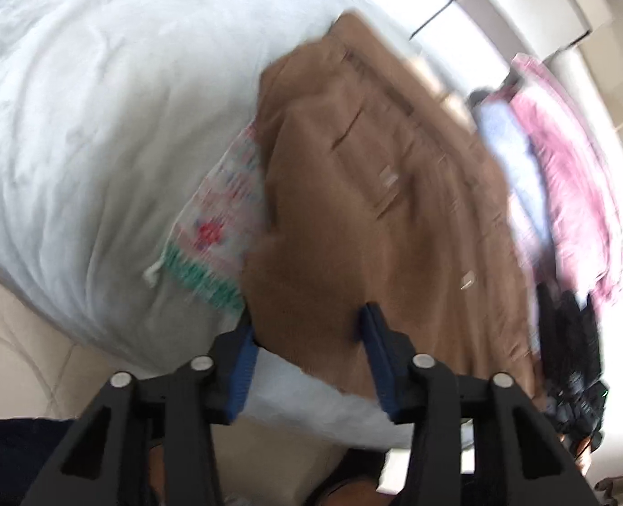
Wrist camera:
Operator: Quick one: depth of the spot at pixel x=140, y=268? No need to be exact.
Robot: about 0.11 metres
Operator: Quick one: depth of the spot at pixel x=171, y=96? No need to be exact.
Robot: about 0.14 metres
Operator: Quick one: depth of the spot at pixel x=263, y=128? No need to be exact.
Robot: about 0.16 metres
Operator: Quick one: depth of the spot at pixel x=239, y=257? No need to be exact.
Robot: about 0.14 metres
Operator: Quick one: depth of the spot at pixel x=145, y=151? No need to be exact.
Robot: about 0.13 metres
Operator: Quick one: depth of the spot at pixel x=193, y=373? No need to be exact.
Robot: about 0.07 metres
